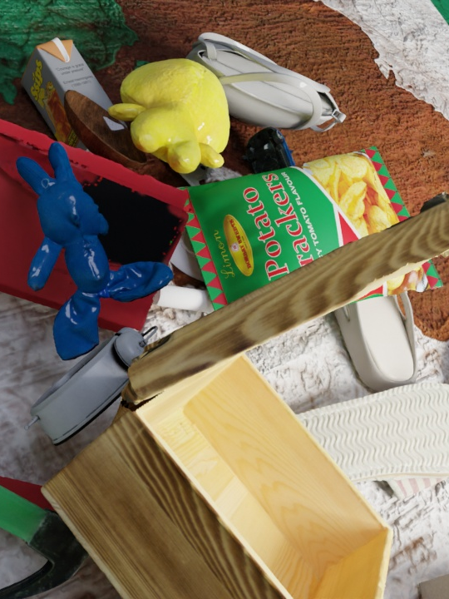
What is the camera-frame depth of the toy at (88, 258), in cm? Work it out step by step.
Edges: (17, 159), (136, 299)
Actual span across the line of sight ≈ 15.2 cm
Span in pixels = √((136 − 17)² + (299 − 159)²) = 184 px
Focal length ≈ 760 px
Distance from the camera = focal length × actual span / span in pixels = 760 × 15.2 / 184 = 62.8 cm
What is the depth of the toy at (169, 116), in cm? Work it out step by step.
Edges: (109, 114), (229, 114)
Actual span across the line of sight ≈ 13.0 cm
Span in pixels = 229 − 109 = 120 px
Distance from the camera = focal length × actual span / span in pixels = 760 × 13.0 / 120 = 82.3 cm
